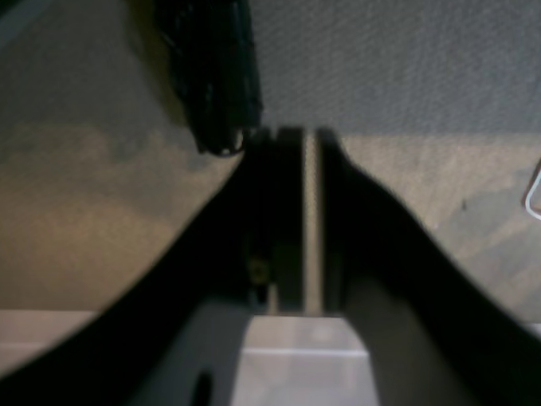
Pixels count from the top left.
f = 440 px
Quick one: depth of the point at (154, 33)? Use millimetres. -> 639
depth of the point at (313, 82)
Use millimetres. -> 675
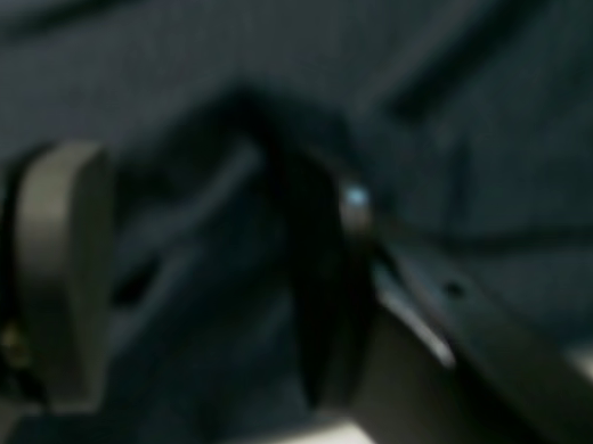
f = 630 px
Quick one: depth of the point at (267, 56)? Use millimetres. -> 214
depth of the point at (13, 343)
Use millimetres. -> 81
